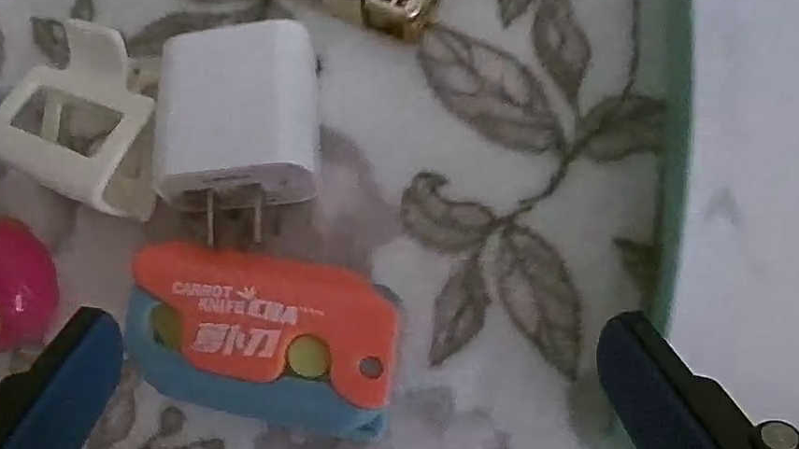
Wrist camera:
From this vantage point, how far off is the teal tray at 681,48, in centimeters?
13.9 cm, roughly.
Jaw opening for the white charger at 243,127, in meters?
About 0.043 m.
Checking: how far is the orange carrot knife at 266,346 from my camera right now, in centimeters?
Maybe 13.0 cm.
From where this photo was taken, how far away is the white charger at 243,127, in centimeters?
13.9 cm or so.
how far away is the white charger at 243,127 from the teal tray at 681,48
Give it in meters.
Straight line: 0.119 m.
